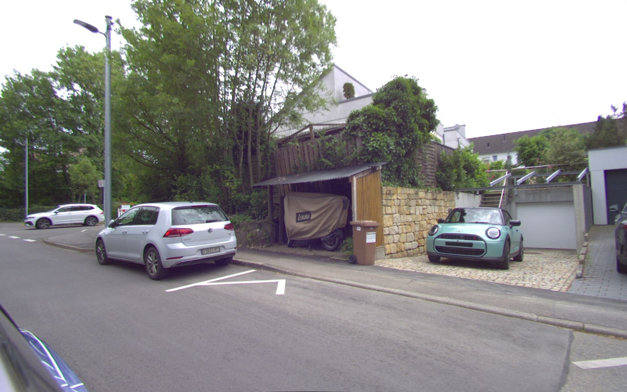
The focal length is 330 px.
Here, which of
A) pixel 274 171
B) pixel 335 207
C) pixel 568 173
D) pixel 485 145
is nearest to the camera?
pixel 335 207

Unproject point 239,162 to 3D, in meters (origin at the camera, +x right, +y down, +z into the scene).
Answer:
(-2.58, -1.19, 12.17)

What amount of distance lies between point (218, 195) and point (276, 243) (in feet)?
10.3

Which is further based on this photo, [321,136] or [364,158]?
[321,136]

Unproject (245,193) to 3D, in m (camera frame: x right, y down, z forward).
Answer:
(-2.24, -0.04, 11.56)

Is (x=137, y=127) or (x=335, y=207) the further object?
(x=137, y=127)

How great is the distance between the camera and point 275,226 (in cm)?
1019

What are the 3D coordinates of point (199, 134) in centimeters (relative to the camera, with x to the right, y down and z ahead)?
(-475, -257, 1419)

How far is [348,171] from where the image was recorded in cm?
870

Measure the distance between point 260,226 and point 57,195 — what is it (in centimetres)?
3998

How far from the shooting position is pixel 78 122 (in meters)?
33.1

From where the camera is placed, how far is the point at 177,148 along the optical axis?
576 inches

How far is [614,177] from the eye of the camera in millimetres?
12569

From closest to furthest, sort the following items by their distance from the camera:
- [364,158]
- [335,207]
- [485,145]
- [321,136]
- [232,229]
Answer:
[232,229]
[335,207]
[364,158]
[321,136]
[485,145]

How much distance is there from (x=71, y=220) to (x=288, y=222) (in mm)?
22108

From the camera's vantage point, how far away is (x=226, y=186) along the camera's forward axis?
11002 mm

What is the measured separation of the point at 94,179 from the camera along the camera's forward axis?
2820 centimetres

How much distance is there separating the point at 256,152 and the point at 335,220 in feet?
16.5

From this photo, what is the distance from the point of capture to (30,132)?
105ft

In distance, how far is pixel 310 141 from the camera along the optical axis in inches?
401

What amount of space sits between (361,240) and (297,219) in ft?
7.25

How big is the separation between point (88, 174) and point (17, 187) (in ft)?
39.6

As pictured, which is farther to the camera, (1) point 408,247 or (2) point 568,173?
(2) point 568,173
